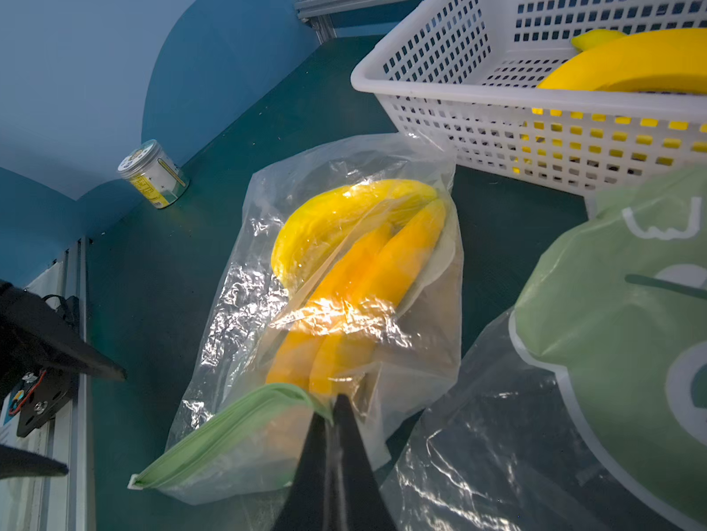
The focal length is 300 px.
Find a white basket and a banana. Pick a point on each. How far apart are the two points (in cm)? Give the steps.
White basket: at (454, 71), depth ≈ 35.5 cm
Banana: at (328, 216), depth ≈ 25.1 cm
Difference in the image plane ≈ 23.1 cm
Depth difference = 35.5 - 25.1 = 10.4 cm
Straight-line distance = √(difference in the image plane² + depth difference²) = √(23.1² + 10.4²) = 25.3 cm
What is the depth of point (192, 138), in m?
0.666
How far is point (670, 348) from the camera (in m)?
0.134
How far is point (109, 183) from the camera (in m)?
0.620
